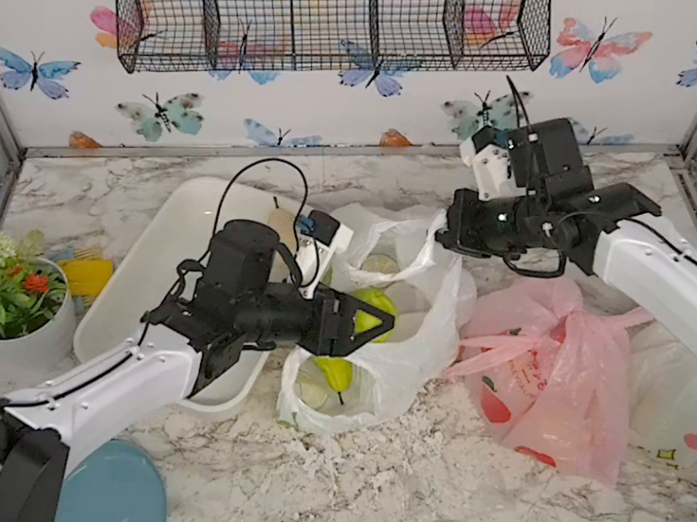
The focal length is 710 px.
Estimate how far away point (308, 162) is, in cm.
123.0
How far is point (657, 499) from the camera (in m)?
0.864
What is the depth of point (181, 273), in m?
0.704
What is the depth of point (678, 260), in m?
0.567
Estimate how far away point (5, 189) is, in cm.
124.1
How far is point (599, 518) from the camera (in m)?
0.852
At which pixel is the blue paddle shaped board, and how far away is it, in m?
(130, 497), 0.862 m
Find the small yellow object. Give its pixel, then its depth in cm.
(85, 277), 110.2 cm
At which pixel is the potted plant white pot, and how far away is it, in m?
(7, 286), 0.856 m
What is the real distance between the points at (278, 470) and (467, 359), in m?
0.271
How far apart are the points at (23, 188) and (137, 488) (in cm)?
56.5
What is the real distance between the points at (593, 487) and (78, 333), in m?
0.671
